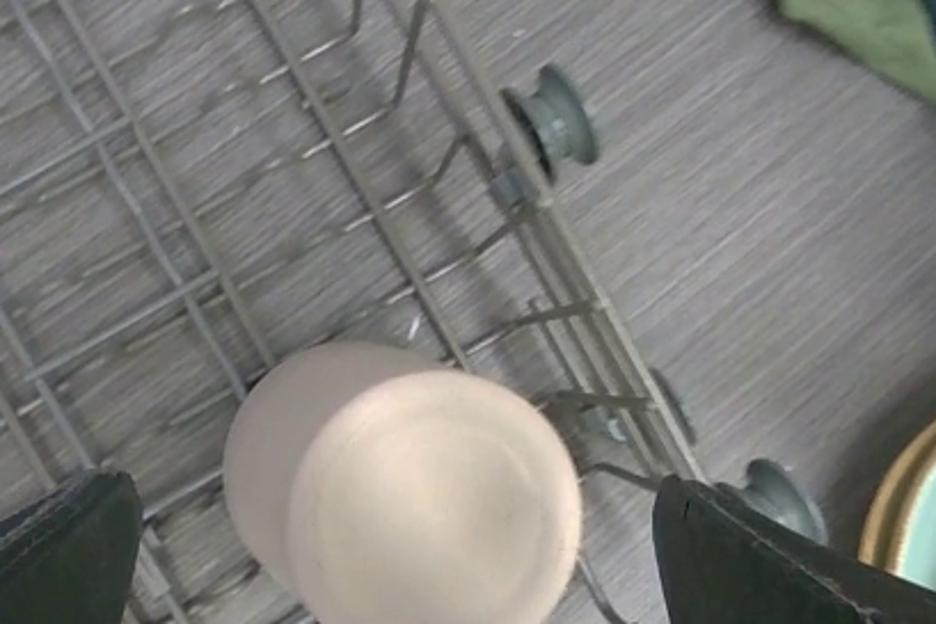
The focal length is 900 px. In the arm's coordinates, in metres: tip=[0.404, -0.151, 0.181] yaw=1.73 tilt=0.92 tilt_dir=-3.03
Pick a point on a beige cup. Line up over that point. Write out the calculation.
Beige cup: pixel (403, 492)
Spot straight below the gripper: (385, 481)
Offset right in the image ≈ 0.004 m
Offset up in the image ≈ -0.003 m
Image right, in the arm's axes = (cos(yaw), sin(yaw)) = (cos(1.73), sin(1.73)) = (-0.159, 0.987)
Image up, in the arm's axes = (-sin(yaw), cos(yaw)) = (-0.987, -0.159)
Move = offset right × image right + offset up × image up = 0.004 × (-0.159, 0.987) + (-0.003) × (-0.987, -0.159) = (0.002, 0.004) m
New position = tip + move = (0.404, -0.151) + (0.002, 0.004) = (0.406, -0.147) m
Distance to move = √(0.002² + 0.004²) = 0.004 m
Lined up before moving (within 0.02 m)? 0.004 < 0.02, so yes
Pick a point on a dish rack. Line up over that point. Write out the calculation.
Dish rack: pixel (37, 172)
Spot straight below the gripper: (385, 481)
Offset right in the image ≈ -0.108 m
Offset up in the image ≈ 0.092 m
Image right, in the arm's axes = (cos(yaw), sin(yaw)) = (cos(1.73), sin(1.73)) = (-0.159, 0.987)
Image up, in the arm's axes = (-sin(yaw), cos(yaw)) = (-0.987, -0.159)
Move = offset right × image right + offset up × image up = -0.108 × (-0.159, 0.987) + 0.092 × (-0.987, -0.159) = (-0.074, -0.121) m
New position = tip + move = (0.404, -0.151) + (-0.074, -0.121) = (0.330, -0.272) m
Distance to move = √((-0.074)² + (-0.121)²) = 0.142 m
Lined up before moving (within 0.02 m)? 0.142 ≥ 0.02, so no
